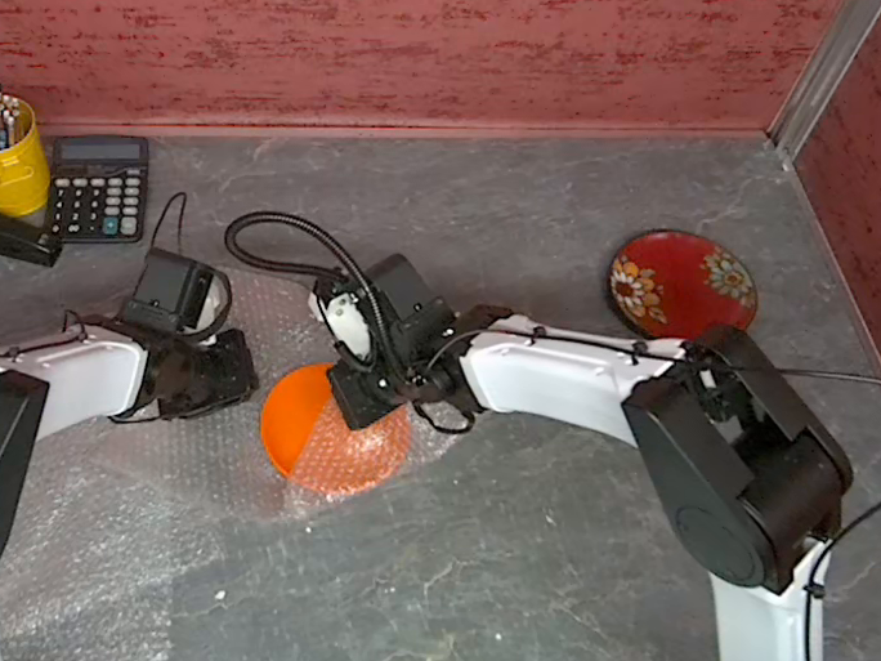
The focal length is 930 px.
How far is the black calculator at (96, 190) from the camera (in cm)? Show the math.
Actual span ≈ 12.6 cm
Opposite edges: (45, 190), (148, 190)
Span in pixels = 148 − 45 = 103 px
Distance = focal length × actual span ÷ span in pixels = 930 × 12.6 ÷ 103 = 113.8 cm
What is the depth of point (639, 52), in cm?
116.2
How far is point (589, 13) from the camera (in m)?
1.115
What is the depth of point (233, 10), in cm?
110.9
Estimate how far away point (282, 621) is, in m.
0.847
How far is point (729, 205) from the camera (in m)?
1.168
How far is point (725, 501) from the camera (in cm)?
51.9
